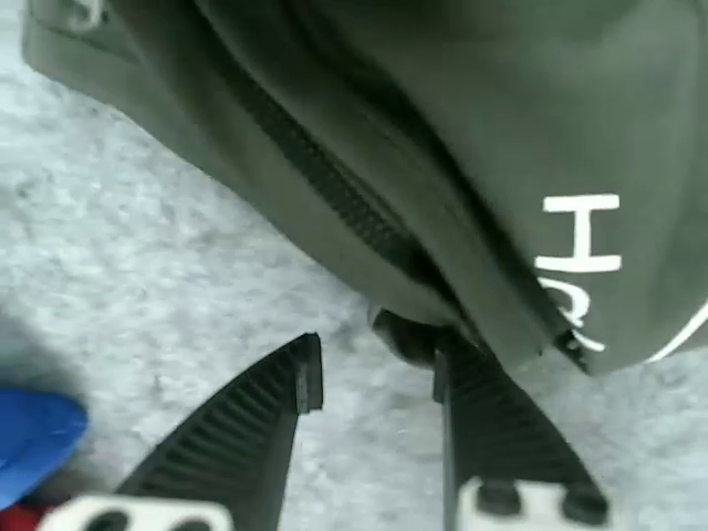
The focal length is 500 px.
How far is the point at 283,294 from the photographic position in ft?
0.487

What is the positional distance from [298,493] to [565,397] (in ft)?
0.340

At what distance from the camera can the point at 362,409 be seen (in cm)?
17.1

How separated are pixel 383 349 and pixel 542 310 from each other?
0.164 feet

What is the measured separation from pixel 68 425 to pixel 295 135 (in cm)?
11.6

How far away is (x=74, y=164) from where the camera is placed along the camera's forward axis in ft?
0.419

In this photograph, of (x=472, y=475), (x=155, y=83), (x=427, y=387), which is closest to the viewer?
(x=472, y=475)

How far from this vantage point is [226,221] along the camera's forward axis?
137 mm

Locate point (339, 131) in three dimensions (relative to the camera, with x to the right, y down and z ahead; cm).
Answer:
(-0.3, -3.1, 11.5)

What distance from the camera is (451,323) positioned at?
13.4 centimetres

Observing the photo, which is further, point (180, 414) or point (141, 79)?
point (180, 414)

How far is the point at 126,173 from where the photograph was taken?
0.129m

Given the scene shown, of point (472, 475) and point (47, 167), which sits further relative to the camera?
point (47, 167)

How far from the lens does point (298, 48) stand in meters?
0.109

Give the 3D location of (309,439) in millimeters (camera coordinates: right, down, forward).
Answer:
(-15, 62, 177)

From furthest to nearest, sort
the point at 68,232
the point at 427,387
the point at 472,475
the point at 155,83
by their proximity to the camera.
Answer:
1. the point at 427,387
2. the point at 68,232
3. the point at 155,83
4. the point at 472,475

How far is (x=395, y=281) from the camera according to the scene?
5.12 inches

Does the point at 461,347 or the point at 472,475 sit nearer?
the point at 472,475

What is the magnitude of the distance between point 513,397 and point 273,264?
0.075 m

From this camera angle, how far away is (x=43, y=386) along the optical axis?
16.1cm

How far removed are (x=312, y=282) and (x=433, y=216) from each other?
4.3 centimetres

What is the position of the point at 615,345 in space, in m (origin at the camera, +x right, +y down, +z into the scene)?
(0.071, 0.022, 0.136)

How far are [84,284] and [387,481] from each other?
0.126 meters
